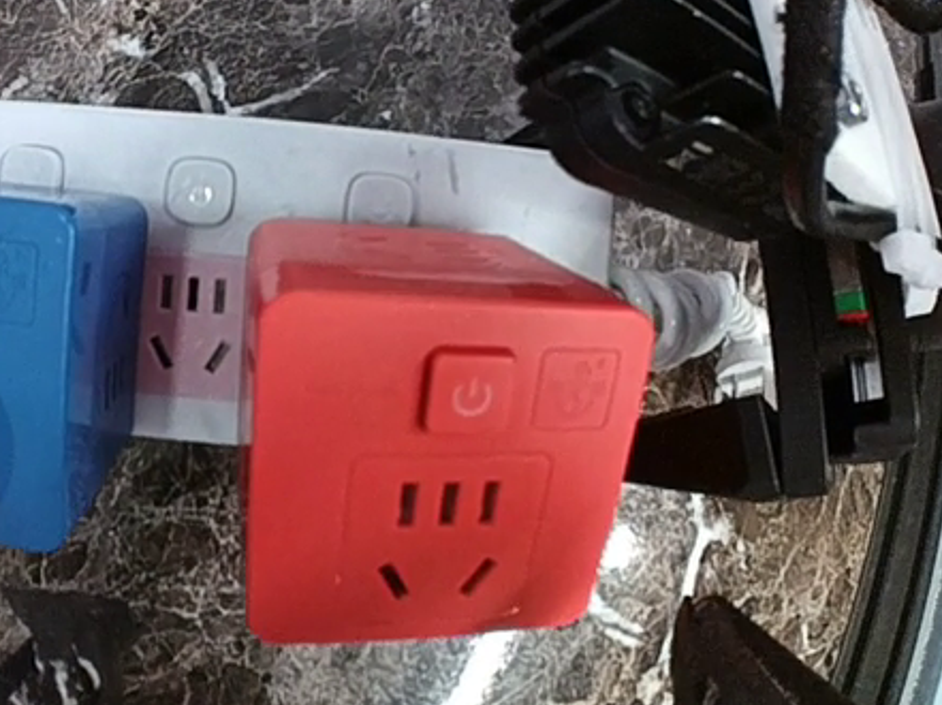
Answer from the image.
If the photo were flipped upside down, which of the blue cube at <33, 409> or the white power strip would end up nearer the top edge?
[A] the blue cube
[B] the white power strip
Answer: A
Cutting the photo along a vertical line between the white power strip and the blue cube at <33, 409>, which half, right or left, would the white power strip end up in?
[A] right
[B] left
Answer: A
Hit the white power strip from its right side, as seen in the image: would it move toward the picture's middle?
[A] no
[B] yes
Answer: A
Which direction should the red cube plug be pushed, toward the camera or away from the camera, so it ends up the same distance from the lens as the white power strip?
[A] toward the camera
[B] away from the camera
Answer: B
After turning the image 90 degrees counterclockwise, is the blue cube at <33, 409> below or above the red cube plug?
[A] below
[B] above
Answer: A
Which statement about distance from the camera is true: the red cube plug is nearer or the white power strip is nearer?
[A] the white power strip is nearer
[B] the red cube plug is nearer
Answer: B
